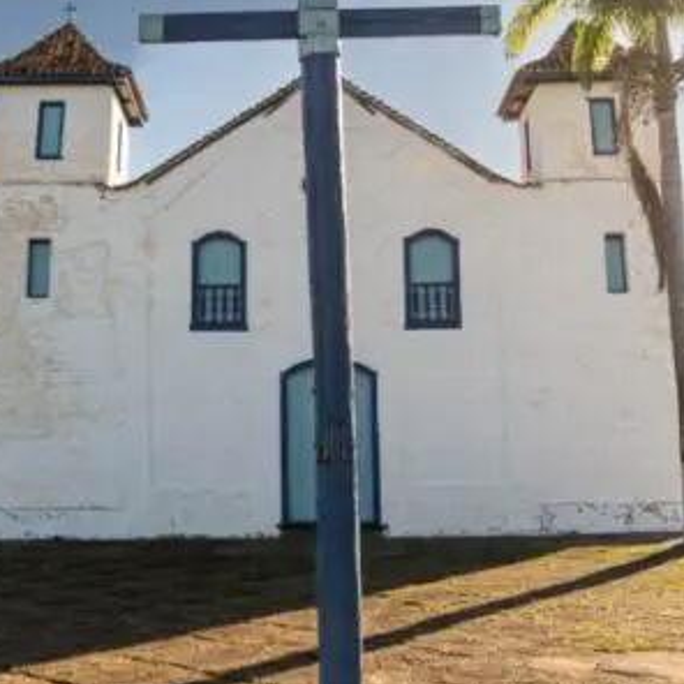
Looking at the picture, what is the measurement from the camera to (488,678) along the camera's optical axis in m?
6.45

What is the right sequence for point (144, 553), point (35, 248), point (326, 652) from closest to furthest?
point (326, 652), point (144, 553), point (35, 248)

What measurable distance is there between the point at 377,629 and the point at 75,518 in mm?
9625

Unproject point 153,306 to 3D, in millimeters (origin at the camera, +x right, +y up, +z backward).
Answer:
(-3219, 634, -17011)

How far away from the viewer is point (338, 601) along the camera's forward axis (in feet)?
10.6

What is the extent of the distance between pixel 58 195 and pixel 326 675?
15262mm

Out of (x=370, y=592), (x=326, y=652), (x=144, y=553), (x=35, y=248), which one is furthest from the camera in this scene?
(x=35, y=248)

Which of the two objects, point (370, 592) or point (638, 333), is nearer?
point (370, 592)

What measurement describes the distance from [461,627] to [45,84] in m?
13.0

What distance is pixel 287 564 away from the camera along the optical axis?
1286cm

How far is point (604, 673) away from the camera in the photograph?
6499mm

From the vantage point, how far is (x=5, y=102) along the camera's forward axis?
1749cm

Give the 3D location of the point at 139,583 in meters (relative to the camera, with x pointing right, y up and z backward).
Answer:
(-2.21, -2.59, -11.24)

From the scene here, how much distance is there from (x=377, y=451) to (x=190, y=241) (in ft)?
15.6

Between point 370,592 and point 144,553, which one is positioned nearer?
point 370,592

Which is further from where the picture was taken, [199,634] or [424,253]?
[424,253]

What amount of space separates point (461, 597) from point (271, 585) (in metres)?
2.08

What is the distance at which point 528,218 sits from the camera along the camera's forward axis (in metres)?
17.2

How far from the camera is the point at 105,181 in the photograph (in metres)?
17.4

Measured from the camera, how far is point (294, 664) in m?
6.86

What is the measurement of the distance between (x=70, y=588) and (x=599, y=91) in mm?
12286

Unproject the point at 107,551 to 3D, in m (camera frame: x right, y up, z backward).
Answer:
(-3.40, -2.97, -14.85)

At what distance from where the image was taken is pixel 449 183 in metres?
17.3
